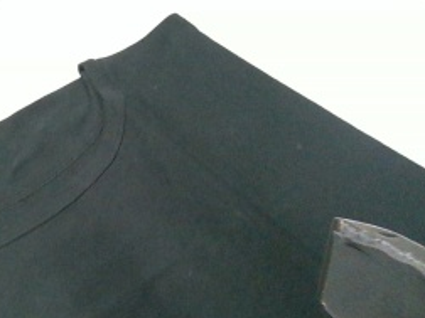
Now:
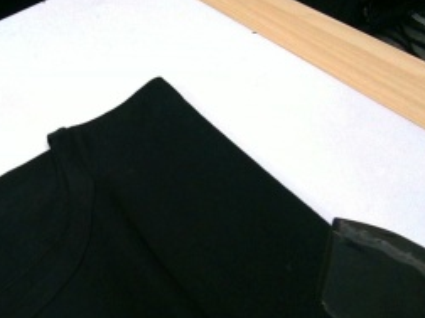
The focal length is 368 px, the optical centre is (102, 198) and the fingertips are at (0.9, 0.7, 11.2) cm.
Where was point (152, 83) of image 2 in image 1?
[170, 19]
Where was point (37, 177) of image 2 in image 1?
[71, 98]
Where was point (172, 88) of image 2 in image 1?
[188, 22]
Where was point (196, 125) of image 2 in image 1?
[213, 51]
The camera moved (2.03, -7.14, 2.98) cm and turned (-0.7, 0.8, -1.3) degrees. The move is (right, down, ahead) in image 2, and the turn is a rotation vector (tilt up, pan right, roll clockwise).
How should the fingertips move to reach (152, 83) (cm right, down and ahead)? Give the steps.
In image 1: (170, 19)
Lens distortion: small
With the camera's turn undone = (170, 19) rotated by (0.7, -0.8, 1.3) degrees = (169, 15)
Disparity in y = 15 - 83 = -68 px
Pixels from centre = 15 - 198 = -183 px
Depth = (focal length × move down - pixels from centre × move ahead) / disparity = (368 × (-7.14) - (-183) × 2.98) / (-68) = (-2627.52 - (-545.34)) / (-68) = -2082.18 / (-68) = 30.6 cm
Right of the camera = (x - centre x) × depth / focal length = (152 - 102) × 30.6 / 368 = 4.2 cm
Down from the camera = (y - centre y) × depth / focal length = (83 - 198) × 30.6 / 368 = -9.6 cm
Offset = (right, down, depth) - fingertips = (4.2, -9.6, 30.6) - (0.9, 0.7, 11.2) = (3.3, -10.3, 19.4) cm
If I closed now, would that point be between the fingertips? no
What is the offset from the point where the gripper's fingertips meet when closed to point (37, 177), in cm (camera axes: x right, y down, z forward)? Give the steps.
In image 1: (71, 98)
Lens distortion: small
With the camera's turn undone = (71, 98) rotated by (0.7, -0.8, 1.3) degrees = (68, 92)
Disparity in y = 92 - 177 = -85 px
Pixels from centre = 92 - 198 = -106 px
Depth = (focal length × move down - pixels from centre × move ahead) / disparity = (368 × (-7.14) - (-106) × 2.98) / (-85) = (-2627.52 - (-315.88)) / (-85) = -2311.64 / (-85) = 27.2 cm
Right of the camera = (x - centre x) × depth / focal length = (37 - 102) × 27.2 / 368 = -4.8 cm
Down from the camera = (y - centre y) × depth / focal length = (177 - 198) × 27.2 / 368 = -1.6 cm
Offset = (right, down, depth) - fingertips = (-4.8, -1.6, 27.2) - (0.9, 0.7, 11.2) = (-5.7, -2.3, 16.0) cm
If I closed now, would that point be between the fingertips? no
